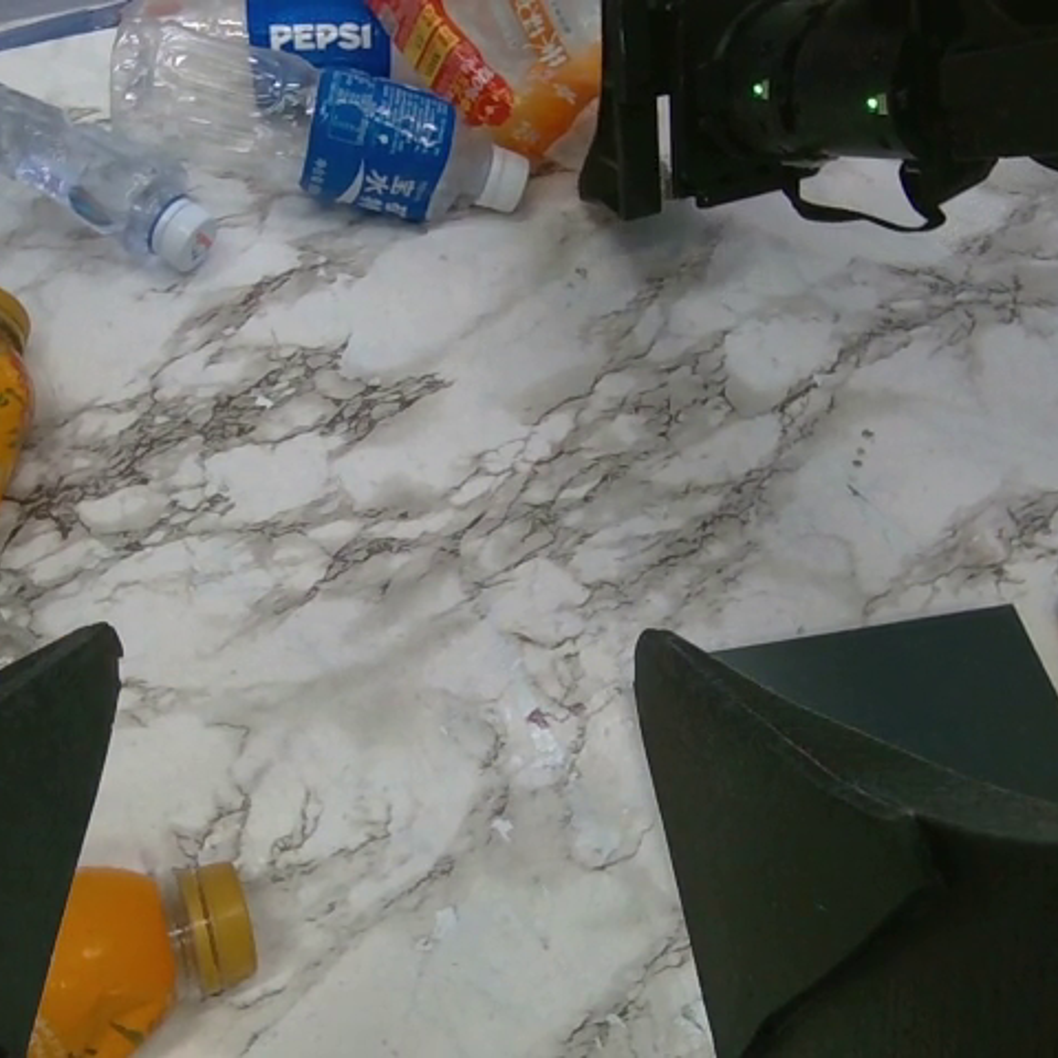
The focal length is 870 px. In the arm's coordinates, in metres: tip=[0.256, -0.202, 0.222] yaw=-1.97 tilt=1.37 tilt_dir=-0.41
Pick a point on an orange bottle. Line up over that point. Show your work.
Orange bottle: pixel (131, 946)
Going straight down, the gripper lands at: (367, 844)
Error right in the picture: about -0.072 m
Error up in the picture: about -0.039 m
Picture right, in the arm's axes = (cos(yaw), sin(yaw)) = (cos(-1.97), sin(-1.97)) = (-0.389, -0.921)
Picture up, in the arm's axes = (-sin(yaw), cos(yaw)) = (0.921, -0.389)
Move = error right * picture right + error up * picture up = -0.072 * (-0.389, -0.921) + (-0.039) * (0.921, -0.389) = (-0.008, 0.081) m
Goal = tip + move = (0.256, -0.202) + (-0.008, 0.081) = (0.248, -0.121) m
Distance to move = sqrt((-0.008)^2 + 0.081^2) = 0.081 m
Lined up already (within 0.02 m)? 0.081 >= 0.02, so no
